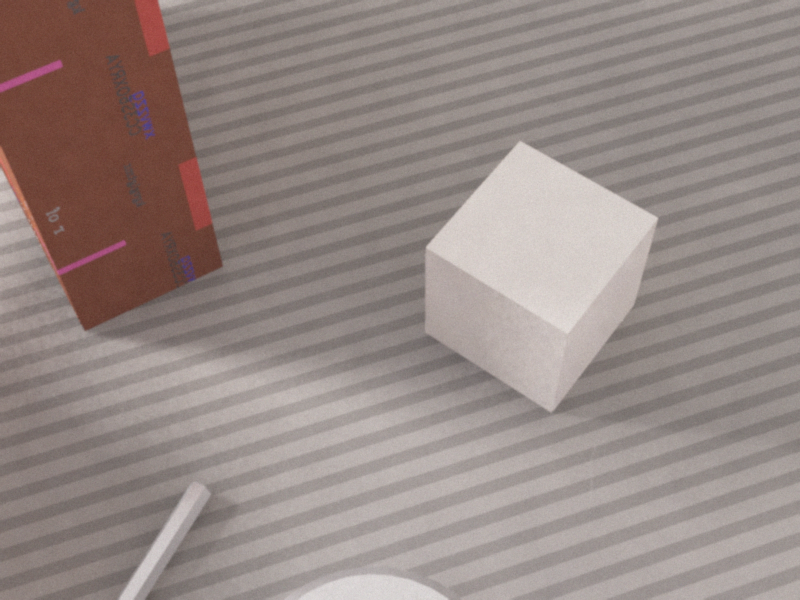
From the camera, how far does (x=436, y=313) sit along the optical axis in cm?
46.1

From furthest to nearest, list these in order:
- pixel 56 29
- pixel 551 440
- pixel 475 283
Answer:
pixel 551 440 → pixel 475 283 → pixel 56 29

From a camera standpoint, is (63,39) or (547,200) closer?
(63,39)

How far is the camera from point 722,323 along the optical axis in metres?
0.479

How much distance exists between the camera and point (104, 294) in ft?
1.536

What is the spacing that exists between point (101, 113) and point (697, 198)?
24.6 cm

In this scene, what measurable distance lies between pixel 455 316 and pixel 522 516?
75 mm

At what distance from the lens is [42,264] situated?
19.58 inches

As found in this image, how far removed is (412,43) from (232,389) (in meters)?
0.186

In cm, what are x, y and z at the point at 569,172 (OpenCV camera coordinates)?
(6.1, -4.6, 44.5)

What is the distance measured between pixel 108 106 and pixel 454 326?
14.8cm

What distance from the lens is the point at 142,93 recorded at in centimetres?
39.8

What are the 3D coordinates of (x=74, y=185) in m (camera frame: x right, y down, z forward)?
(-0.108, -0.038, 0.414)

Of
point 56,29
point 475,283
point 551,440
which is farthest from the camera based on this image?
point 551,440

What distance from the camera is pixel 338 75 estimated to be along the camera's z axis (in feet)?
1.797

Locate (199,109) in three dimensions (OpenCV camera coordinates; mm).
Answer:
(-87, -82, 538)

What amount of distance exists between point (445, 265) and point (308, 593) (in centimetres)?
12.0

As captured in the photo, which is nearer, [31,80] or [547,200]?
[31,80]

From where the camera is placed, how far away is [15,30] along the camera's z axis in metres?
0.353

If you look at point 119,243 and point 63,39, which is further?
point 119,243

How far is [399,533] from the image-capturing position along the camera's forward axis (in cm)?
43.6

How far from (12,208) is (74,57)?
0.517 feet

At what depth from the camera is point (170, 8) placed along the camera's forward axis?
1.871 feet
